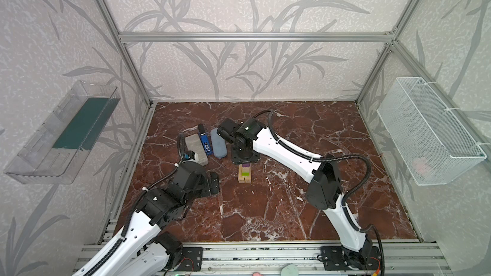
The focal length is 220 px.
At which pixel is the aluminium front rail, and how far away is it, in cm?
(265, 259), 76.6 cm
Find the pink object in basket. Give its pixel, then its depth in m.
(419, 163), 0.771 m
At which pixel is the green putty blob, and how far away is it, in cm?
(289, 273), 70.5 cm
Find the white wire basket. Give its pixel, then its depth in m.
(443, 155), 0.613 m
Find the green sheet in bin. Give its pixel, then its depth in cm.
(87, 125), 65.7 cm
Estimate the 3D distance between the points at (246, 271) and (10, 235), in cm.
65.1
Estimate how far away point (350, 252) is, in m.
0.657
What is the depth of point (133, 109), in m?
1.146
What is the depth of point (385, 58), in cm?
103.7
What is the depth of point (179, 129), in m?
1.120
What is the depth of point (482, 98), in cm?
63.9
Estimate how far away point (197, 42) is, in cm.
101.7
